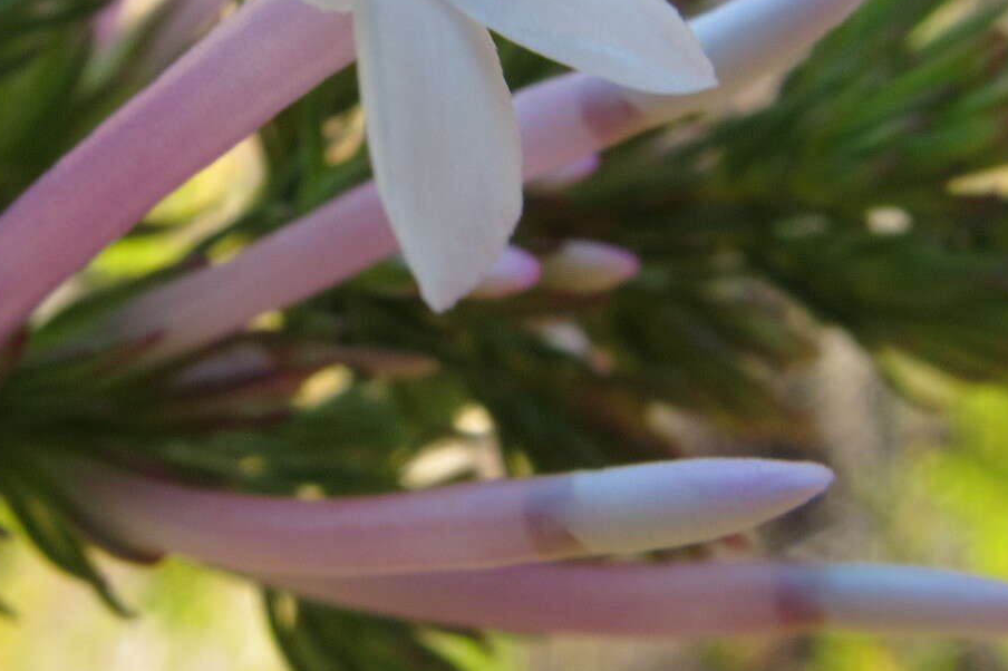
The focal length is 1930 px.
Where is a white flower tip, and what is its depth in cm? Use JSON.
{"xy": [681, 501], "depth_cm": 7.1}
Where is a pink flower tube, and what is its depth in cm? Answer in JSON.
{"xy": [693, 596], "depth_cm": 8.1}
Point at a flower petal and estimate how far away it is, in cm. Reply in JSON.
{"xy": [435, 128], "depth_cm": 6.2}
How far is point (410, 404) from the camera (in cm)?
9.9
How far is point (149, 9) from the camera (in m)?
0.10
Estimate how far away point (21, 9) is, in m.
0.09
